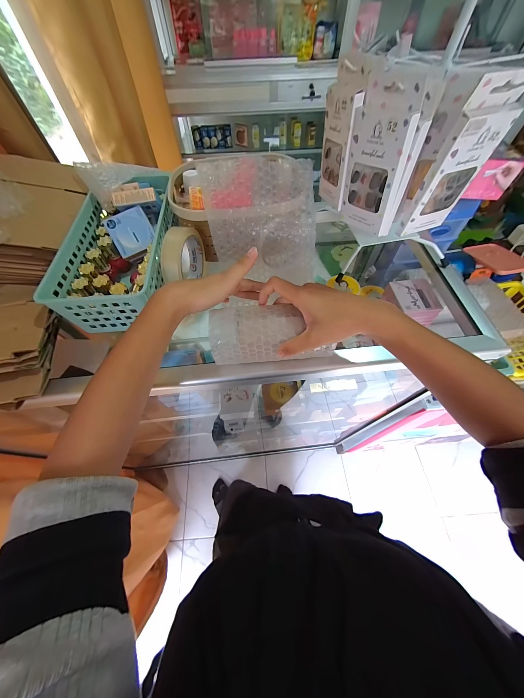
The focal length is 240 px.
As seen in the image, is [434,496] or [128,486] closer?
[128,486]

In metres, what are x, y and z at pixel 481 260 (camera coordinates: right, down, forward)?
(0.636, -0.257, 0.695)

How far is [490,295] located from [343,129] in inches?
20.48

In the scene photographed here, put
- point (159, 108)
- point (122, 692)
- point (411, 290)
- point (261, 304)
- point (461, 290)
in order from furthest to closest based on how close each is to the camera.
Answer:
point (159, 108) → point (411, 290) → point (461, 290) → point (261, 304) → point (122, 692)

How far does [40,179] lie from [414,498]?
1651 millimetres

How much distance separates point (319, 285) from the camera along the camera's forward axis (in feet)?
0.92

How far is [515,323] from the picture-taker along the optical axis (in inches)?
20.73

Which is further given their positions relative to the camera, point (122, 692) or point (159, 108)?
point (159, 108)

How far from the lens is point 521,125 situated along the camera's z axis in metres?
1.55

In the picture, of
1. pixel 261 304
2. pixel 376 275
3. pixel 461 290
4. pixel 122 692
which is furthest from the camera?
pixel 376 275

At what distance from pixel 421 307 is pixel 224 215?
1.229ft

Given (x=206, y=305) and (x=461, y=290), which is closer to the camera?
(x=206, y=305)

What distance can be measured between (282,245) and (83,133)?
838mm

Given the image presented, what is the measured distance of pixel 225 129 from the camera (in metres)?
1.35

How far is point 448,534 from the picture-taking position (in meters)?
1.02

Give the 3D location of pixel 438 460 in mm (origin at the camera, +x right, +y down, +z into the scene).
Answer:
(797, 503, 1081)

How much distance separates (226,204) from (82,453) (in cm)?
34.1

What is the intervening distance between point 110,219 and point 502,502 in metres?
0.61

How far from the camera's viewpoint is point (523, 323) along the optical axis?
52.5 cm

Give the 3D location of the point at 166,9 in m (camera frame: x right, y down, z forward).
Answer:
(-0.467, -1.668, 1.176)

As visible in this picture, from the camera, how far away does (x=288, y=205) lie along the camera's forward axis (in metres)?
0.35

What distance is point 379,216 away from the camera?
298 millimetres

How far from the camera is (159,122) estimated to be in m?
1.05
